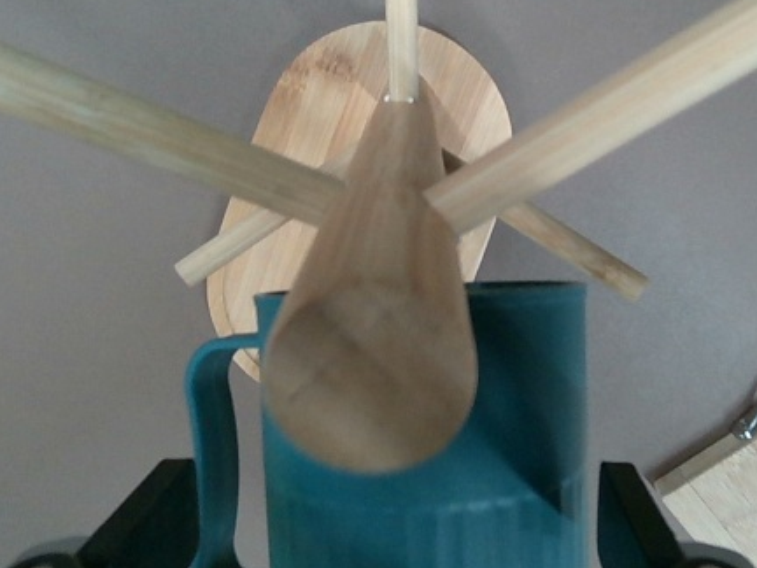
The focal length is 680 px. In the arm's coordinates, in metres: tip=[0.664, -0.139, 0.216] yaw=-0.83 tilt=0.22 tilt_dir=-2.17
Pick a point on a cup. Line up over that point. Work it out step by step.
Cup: at (452, 553)
Where the gripper would land: (400, 237)
Gap right in the image ≈ 0.010 m
Gap up in the image ≈ 0.022 m, ignoring height (the point only appears below the landing spot because of the viewpoint)
Image right, in the arm's axes = (cos(yaw), sin(yaw)) = (cos(-0.83), sin(-0.83)) = (0.675, -0.738)
Image up, in the arm's axes = (-sin(yaw), cos(yaw)) = (0.738, 0.675)
Move = gap right × image right + gap up × image up = 0.010 × (0.675, -0.738) + 0.022 × (0.738, 0.675) = (0.023, 0.007) m
New position = tip + move = (0.664, -0.139) + (0.023, 0.007) = (0.687, -0.132) m
Distance to move = √(0.023² + 0.007²) = 0.024 m
Already lined up (within 0.02 m)? 0.024 ≥ 0.02, so no
